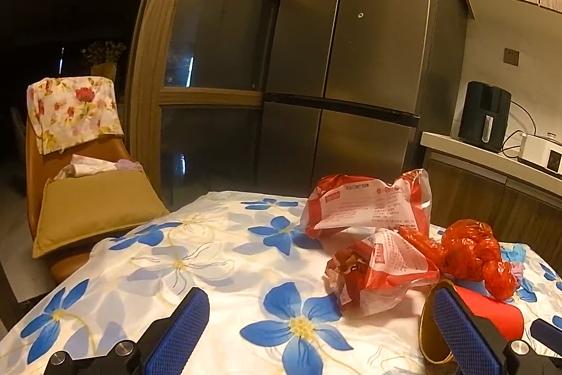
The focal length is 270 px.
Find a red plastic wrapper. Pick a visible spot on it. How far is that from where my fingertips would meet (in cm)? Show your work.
Where the fingertips would meet: pixel (320, 287), depth: about 13.1 cm
Red plastic wrapper: pixel (343, 201), depth: about 31.7 cm
Ahead = object depth - fingertip depth = 31.7 - 13.1 = 18.6 cm
Right of the fingertips: about 2.7 cm
Down from the fingertips: about -5.2 cm
Straight-line distance = sqrt(ahead^2 + right^2 + down^2) = sqrt(18.6^2 + 2.7^2 + (-5.2)^2) = 19.5 cm
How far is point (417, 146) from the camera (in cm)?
90.4
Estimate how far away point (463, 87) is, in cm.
121.0
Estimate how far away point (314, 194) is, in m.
0.31
